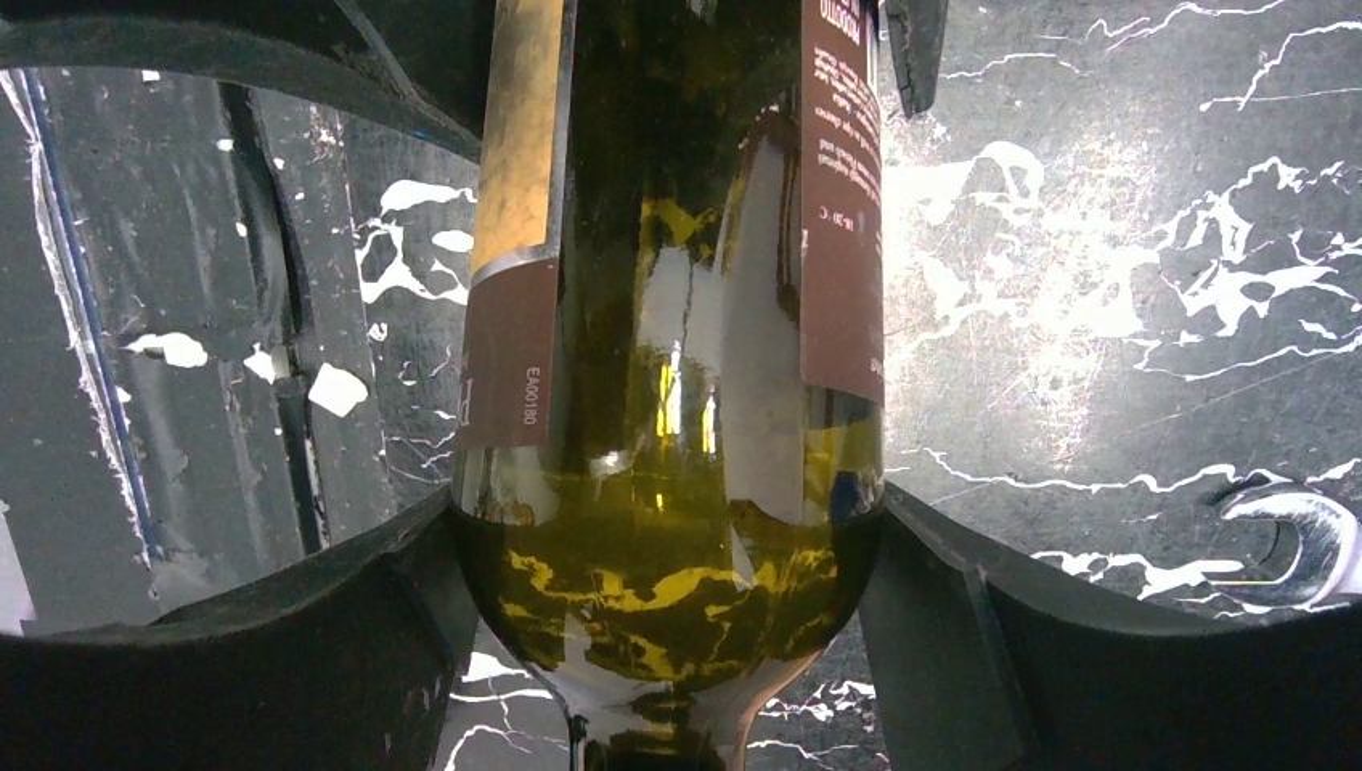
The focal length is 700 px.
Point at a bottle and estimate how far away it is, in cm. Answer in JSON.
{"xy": [668, 466], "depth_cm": 9.2}
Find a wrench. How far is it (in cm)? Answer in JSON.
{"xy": [1321, 579], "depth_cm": 22.6}
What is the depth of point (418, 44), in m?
0.121
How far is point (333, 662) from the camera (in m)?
0.076
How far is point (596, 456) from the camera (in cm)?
9.2
